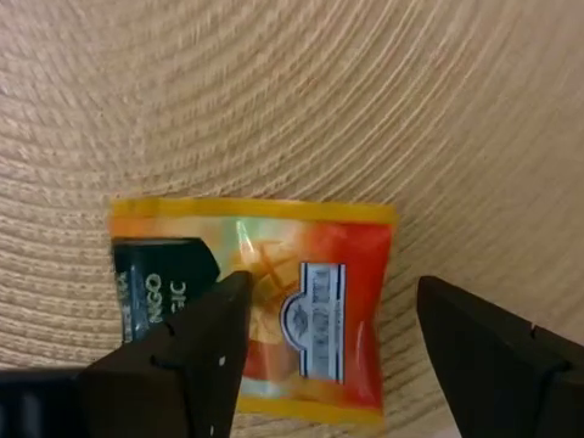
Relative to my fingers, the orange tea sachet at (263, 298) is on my left.
